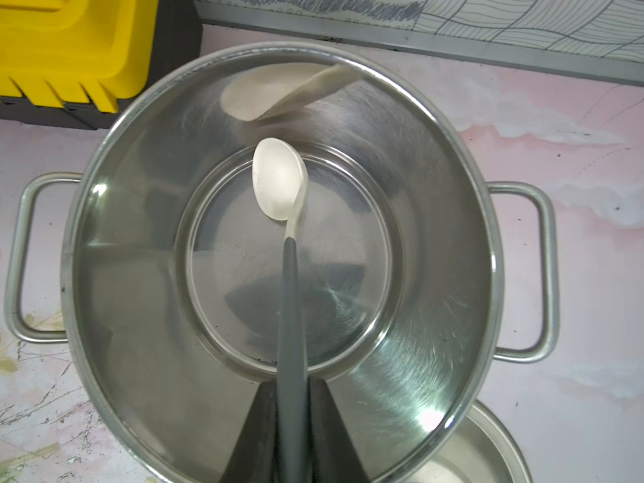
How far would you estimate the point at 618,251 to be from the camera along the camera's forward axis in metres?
0.37

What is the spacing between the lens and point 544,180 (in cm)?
36.7

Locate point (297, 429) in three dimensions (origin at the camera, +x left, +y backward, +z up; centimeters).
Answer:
(0.7, -7.4, -4.4)

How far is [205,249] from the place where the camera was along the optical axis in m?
0.33

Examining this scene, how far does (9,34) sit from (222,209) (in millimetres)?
211

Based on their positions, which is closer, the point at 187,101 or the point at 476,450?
the point at 187,101

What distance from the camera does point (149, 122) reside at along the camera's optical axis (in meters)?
0.18

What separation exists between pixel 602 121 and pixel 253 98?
0.41 m

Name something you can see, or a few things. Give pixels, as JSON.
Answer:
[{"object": "shiny steel stockpot", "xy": [131, 290]}]

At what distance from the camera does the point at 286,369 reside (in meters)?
0.09

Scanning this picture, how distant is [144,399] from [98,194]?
0.13 metres

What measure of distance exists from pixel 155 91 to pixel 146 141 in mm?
35

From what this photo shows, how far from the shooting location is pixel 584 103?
0.38m

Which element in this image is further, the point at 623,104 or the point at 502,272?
the point at 623,104

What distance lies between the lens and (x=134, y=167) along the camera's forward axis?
193 millimetres

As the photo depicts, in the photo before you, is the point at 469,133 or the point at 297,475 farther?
the point at 469,133

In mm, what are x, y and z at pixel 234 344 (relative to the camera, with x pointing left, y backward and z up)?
(102, -328, -110)

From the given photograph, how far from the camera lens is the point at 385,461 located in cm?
18.1
